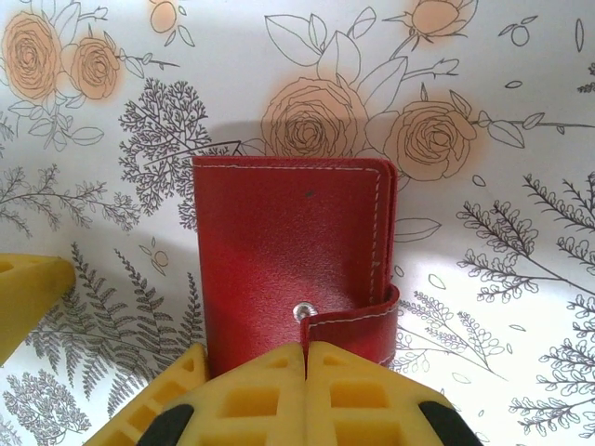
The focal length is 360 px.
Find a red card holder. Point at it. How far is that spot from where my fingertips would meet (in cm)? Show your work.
Where the fingertips would meet: at (304, 360), depth ≈ 9.3 cm
Red card holder: at (288, 252), depth ≈ 12.0 cm
Ahead = object depth − fingertip depth = 12.0 − 9.3 = 2.7 cm
Right of the fingertips ≈ -0.5 cm
Down from the fingertips ≈ -2.6 cm
Total distance = √(ahead² + right² + down²) = √(2.7² + (-0.5)² + (-2.6)²) = 3.8 cm
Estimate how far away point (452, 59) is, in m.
0.11
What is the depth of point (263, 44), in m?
0.13
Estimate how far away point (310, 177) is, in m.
0.11
